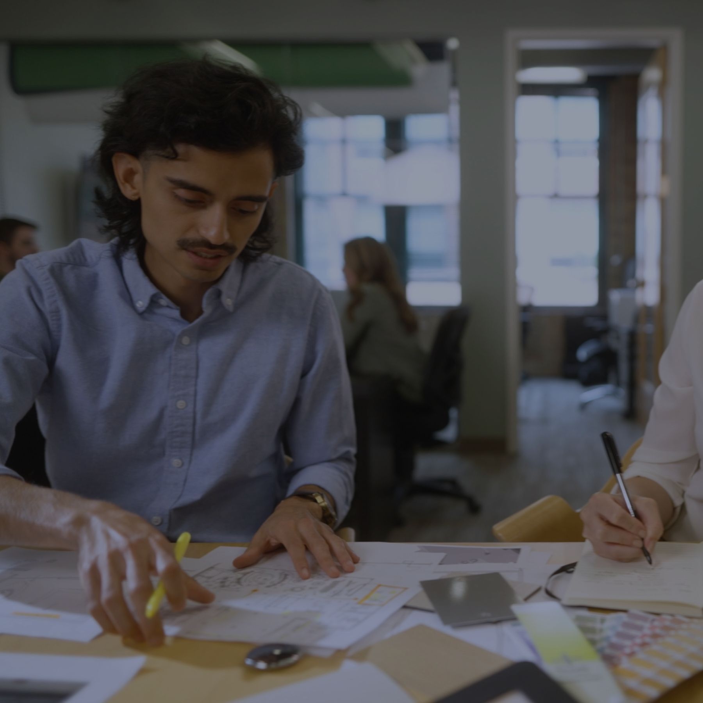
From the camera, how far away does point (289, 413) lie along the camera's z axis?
1.41 metres

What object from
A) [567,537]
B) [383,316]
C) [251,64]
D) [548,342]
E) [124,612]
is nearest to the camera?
[124,612]

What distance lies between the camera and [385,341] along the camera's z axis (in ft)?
12.3

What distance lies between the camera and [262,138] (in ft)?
4.14

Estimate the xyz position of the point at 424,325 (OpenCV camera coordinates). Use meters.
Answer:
(0.45, -0.16, 4.80)

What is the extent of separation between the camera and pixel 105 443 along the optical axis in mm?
1294

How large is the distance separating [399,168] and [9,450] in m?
3.75

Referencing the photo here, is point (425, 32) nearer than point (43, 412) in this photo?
No

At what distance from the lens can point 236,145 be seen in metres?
1.21

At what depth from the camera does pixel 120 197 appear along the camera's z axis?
57.1 inches

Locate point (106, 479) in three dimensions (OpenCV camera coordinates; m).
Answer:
(-0.41, 0.22, 1.31)

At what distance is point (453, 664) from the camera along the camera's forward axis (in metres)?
0.74

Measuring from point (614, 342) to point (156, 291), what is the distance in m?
6.08

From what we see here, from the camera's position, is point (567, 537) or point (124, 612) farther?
point (567, 537)

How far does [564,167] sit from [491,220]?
4203 mm

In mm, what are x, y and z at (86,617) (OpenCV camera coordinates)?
(-292, 293, 858)

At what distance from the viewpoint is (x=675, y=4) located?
421 centimetres

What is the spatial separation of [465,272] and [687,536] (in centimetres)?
334

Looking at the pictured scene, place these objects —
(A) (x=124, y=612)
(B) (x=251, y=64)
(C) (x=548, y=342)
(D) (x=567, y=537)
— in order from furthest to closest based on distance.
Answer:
(C) (x=548, y=342) → (B) (x=251, y=64) → (D) (x=567, y=537) → (A) (x=124, y=612)

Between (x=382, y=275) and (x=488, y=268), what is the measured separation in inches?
36.3

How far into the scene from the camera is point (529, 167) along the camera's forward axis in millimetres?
8227

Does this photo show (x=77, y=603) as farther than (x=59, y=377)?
No

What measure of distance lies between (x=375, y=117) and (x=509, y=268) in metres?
1.18
